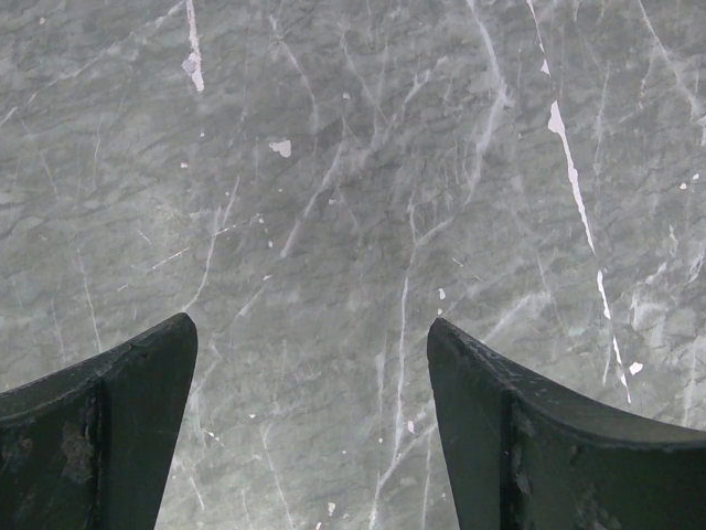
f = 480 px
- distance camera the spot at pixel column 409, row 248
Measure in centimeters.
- Roughly 30.1 centimeters
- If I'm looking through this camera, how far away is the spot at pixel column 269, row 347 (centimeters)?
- Roughly 28.9 centimeters
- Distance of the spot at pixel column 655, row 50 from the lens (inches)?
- Roughly 12.8 inches
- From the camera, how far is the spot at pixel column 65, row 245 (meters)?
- Roughly 0.287 meters
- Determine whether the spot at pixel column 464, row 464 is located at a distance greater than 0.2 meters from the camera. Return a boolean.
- False
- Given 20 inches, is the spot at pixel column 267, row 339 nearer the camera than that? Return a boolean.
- True
